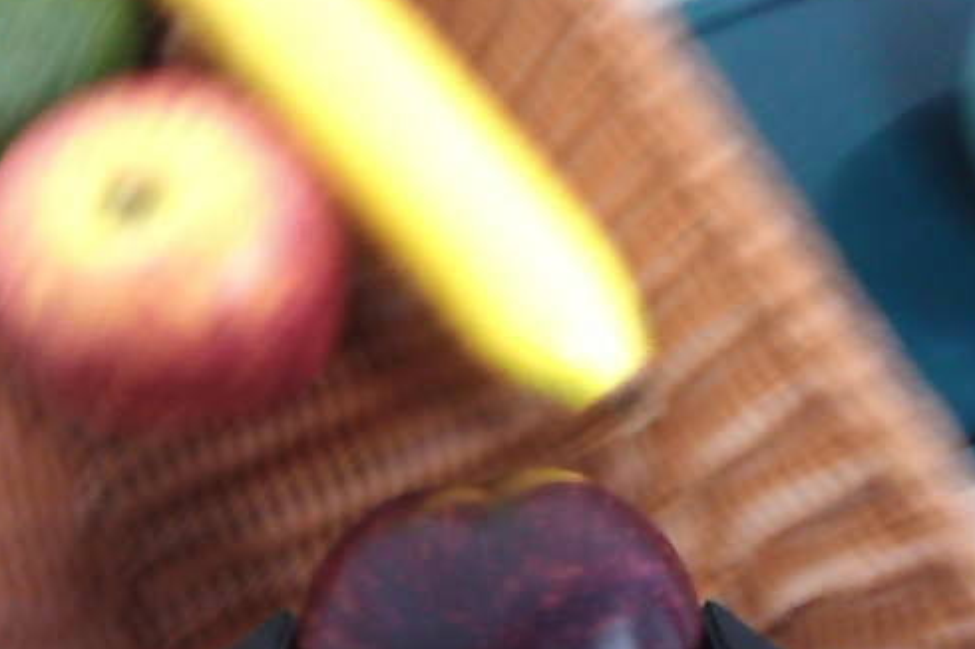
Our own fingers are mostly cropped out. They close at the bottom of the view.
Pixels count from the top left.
quick check: the red-yellow fruit near x=150, y=247 left or right of the tool tip
A: left B: right
Answer: A
Up or down, going by the wrist camera, to point the end effector at the red-yellow fruit near x=150, y=247?
A: down B: up
Answer: B
